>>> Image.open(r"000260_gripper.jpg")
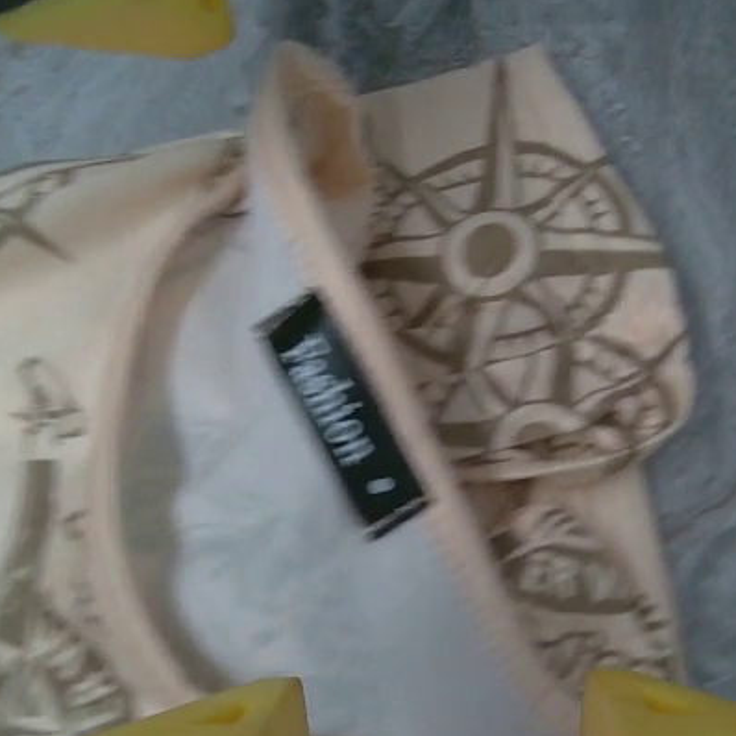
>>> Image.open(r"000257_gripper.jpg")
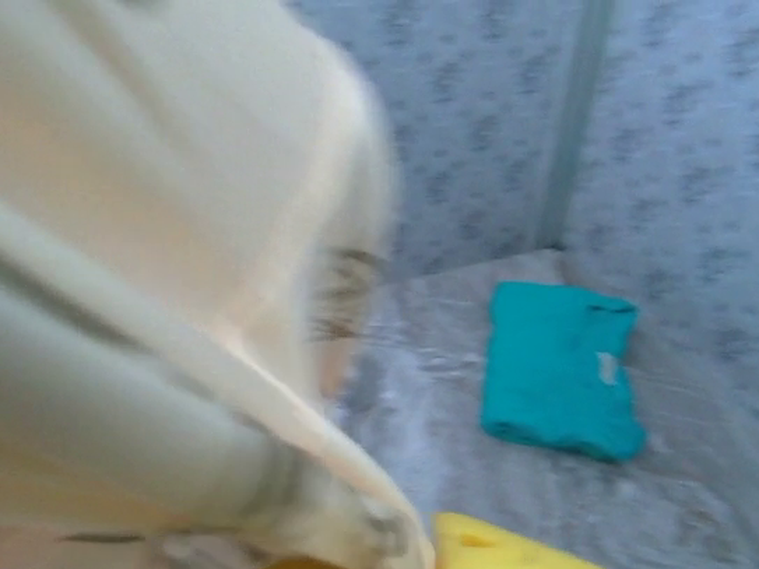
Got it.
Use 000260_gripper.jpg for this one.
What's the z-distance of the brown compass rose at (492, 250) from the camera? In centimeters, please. Approximately 17.9 cm.
